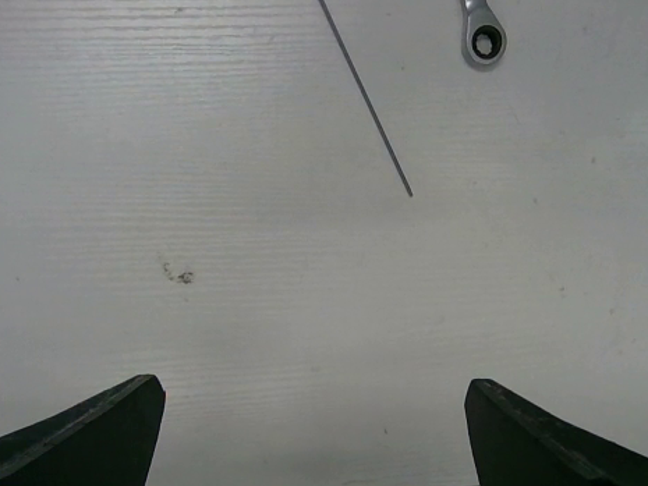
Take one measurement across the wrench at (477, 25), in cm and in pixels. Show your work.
Real span ≈ 1.9 cm
Endpoints: (464, 26), (501, 25)
Span in the image = √((501 - 464)² + (26 - 25)²) = 37 px
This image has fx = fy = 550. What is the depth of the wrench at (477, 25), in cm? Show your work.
Distance = focal length × real span / span in the image = 550 × 1.9 / 37 = 28.2 cm
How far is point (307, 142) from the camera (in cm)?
28.0
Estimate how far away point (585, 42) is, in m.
0.29
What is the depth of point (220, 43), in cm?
26.5
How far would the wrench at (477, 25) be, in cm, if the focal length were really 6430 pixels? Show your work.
Distance = focal length × real span / span in the image = 6430 × 1.9 / 37 = 330.2 cm
